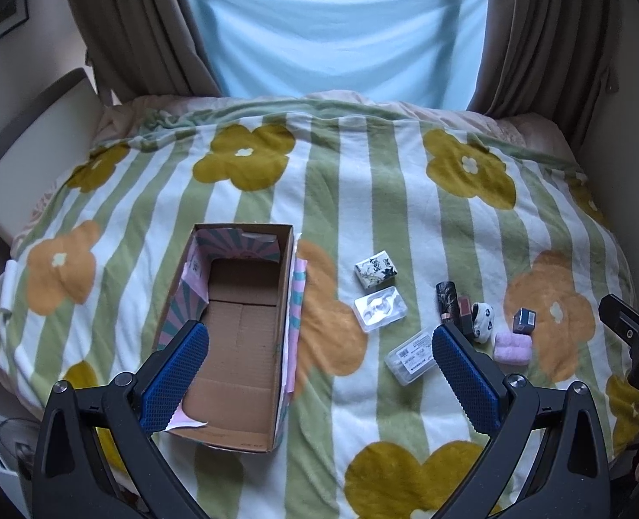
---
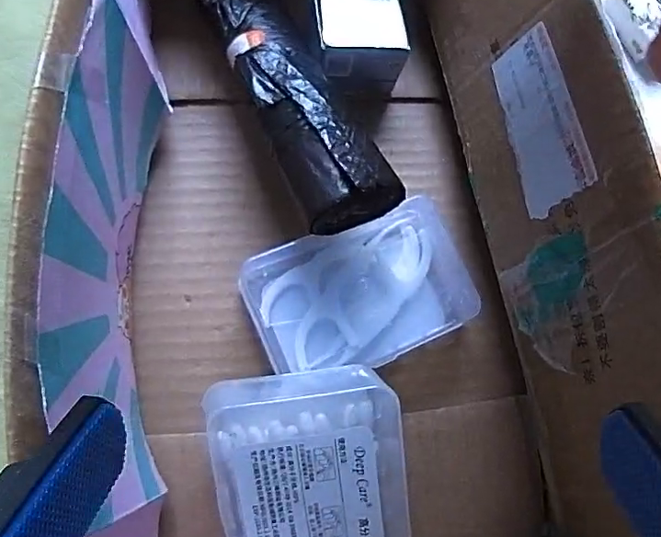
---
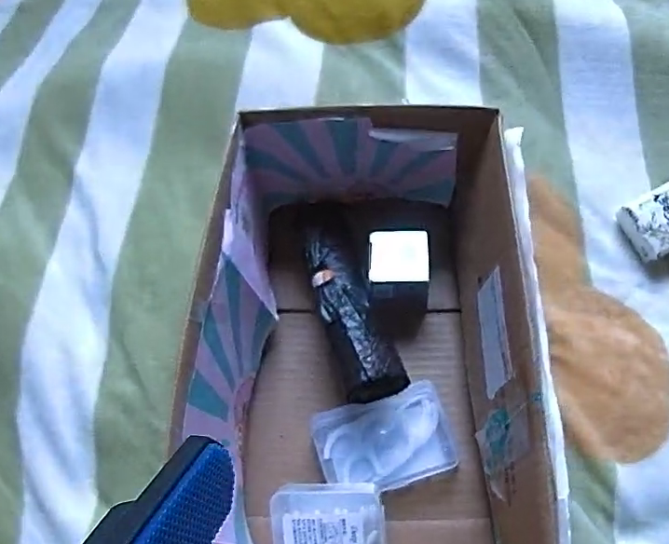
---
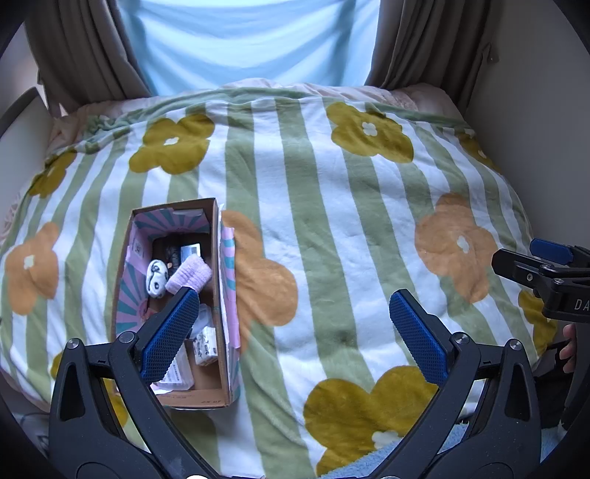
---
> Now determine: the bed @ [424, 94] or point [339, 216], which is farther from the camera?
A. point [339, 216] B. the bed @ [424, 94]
B.
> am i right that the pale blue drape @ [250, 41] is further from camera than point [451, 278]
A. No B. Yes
B.
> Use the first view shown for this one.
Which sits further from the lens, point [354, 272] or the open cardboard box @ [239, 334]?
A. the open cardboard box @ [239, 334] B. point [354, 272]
B.
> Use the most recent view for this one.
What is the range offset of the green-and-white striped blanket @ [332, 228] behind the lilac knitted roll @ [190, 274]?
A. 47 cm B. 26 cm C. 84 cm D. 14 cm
D.
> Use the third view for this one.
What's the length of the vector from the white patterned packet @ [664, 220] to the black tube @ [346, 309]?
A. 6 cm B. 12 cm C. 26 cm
C.
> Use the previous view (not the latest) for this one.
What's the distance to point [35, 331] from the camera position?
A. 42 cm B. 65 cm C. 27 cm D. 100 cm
A.
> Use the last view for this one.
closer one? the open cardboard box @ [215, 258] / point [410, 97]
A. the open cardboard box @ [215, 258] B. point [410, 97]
A.
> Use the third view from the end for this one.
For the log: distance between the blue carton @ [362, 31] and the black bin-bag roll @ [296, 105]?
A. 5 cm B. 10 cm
A.
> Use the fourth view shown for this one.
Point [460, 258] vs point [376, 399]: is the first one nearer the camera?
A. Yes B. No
B.
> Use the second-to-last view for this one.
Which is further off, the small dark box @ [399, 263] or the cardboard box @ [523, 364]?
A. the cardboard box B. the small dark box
B.
